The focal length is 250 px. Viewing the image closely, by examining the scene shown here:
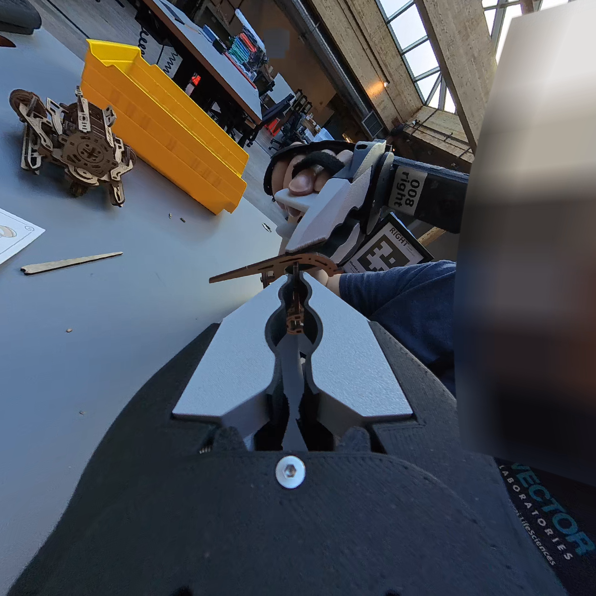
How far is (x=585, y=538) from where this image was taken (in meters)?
0.207

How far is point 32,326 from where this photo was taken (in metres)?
0.204

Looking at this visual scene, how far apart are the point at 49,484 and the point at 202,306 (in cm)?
22.4

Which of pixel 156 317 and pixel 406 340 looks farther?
pixel 406 340

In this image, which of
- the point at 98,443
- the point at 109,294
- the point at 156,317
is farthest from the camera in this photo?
the point at 156,317

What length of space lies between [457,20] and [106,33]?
4317 millimetres

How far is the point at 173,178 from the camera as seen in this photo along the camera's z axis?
1.593ft

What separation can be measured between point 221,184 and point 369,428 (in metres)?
0.535

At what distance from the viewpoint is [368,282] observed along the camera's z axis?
492 millimetres

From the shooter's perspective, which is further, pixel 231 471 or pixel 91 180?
pixel 91 180

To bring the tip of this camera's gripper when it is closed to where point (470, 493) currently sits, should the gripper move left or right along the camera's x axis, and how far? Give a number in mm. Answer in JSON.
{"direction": "right", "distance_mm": 35}

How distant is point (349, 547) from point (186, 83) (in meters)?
1.966

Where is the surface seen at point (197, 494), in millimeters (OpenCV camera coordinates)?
(-19, 37, 47)

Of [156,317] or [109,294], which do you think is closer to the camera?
[109,294]

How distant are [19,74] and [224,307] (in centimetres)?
44.7

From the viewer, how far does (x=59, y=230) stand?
0.881 ft

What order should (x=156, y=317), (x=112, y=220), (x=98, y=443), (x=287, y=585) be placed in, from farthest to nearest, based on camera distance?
(x=112, y=220) → (x=156, y=317) → (x=98, y=443) → (x=287, y=585)

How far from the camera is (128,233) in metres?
0.336

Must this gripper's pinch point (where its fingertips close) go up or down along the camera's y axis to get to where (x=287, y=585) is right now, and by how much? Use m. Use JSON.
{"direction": "down", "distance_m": 0.058}

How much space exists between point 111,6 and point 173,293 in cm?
578.3

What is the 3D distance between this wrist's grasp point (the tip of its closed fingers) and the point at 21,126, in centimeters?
42.8

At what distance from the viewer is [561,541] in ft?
0.703

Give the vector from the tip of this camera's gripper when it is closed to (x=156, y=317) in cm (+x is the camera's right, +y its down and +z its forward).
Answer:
(-16.4, 3.7, 14.0)

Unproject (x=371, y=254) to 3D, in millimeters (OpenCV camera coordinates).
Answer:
(307, -184, 1049)

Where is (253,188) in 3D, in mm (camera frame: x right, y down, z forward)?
(-614, -1503, 3444)

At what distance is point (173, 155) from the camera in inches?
18.00

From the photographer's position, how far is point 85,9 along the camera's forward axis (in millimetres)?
2783
